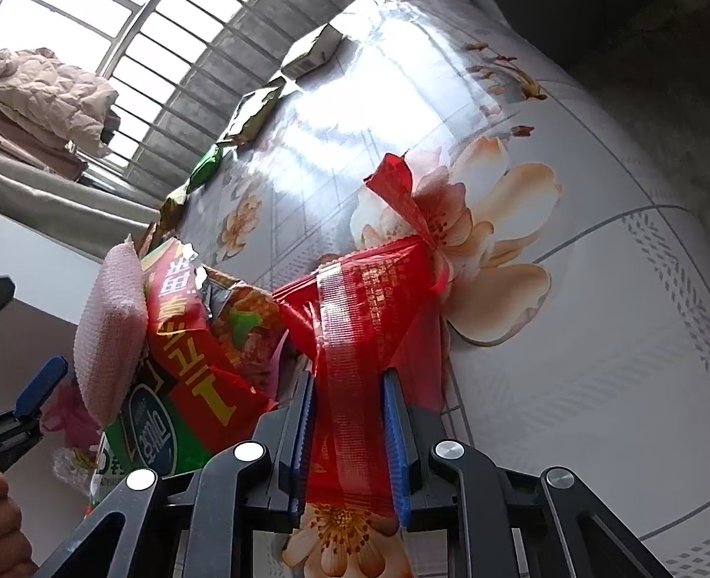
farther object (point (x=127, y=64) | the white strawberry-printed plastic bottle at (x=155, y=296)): not found
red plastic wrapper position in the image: (x=373, y=296)
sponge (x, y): (x=111, y=332)
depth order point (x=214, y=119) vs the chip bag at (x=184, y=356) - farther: point (x=214, y=119)
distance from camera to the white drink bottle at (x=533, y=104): white drink bottle not found
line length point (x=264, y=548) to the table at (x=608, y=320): 18.4 cm
